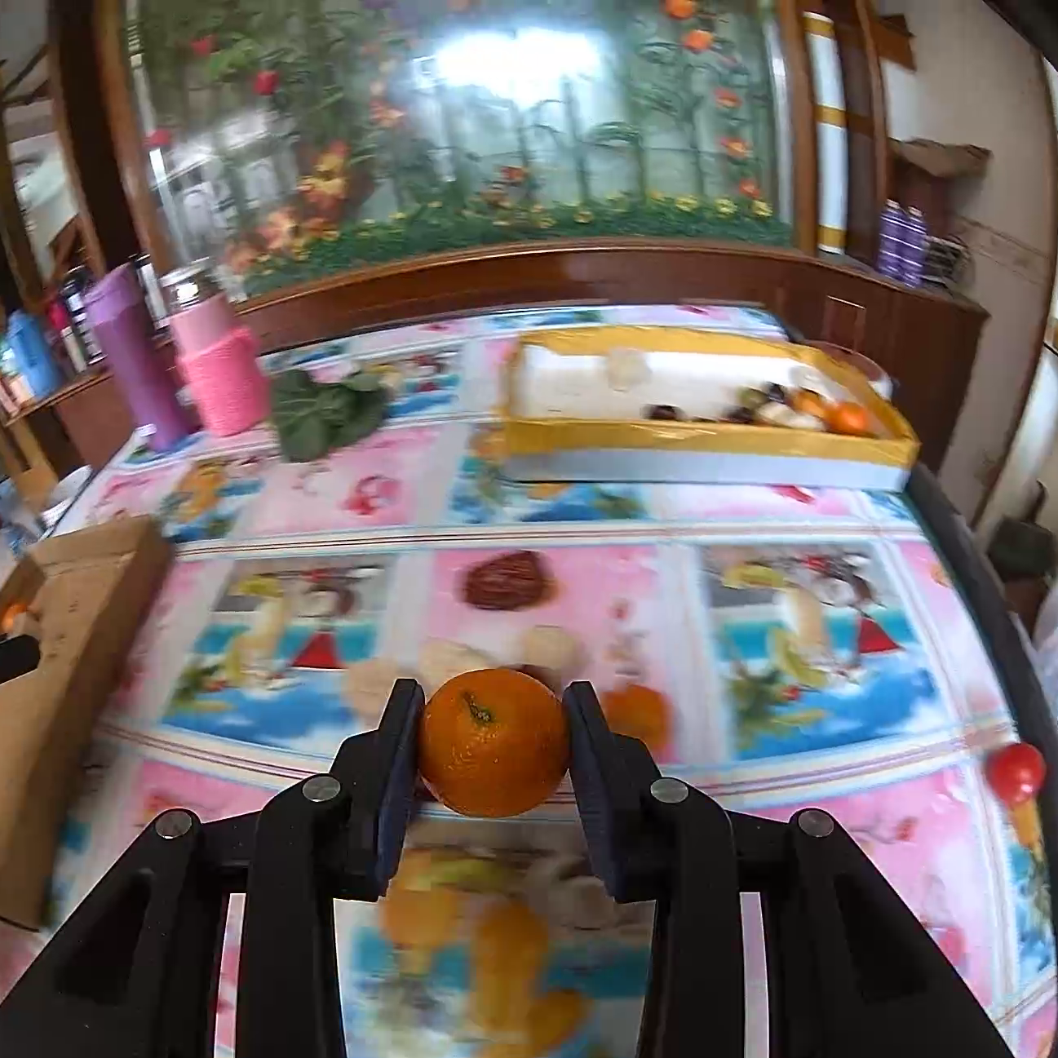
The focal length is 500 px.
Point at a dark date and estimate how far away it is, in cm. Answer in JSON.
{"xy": [506, 580], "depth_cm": 24.3}
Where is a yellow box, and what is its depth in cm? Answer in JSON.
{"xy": [701, 445], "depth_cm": 27.5}
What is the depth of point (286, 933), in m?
0.046
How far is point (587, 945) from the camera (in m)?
0.137
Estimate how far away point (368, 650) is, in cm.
24.6
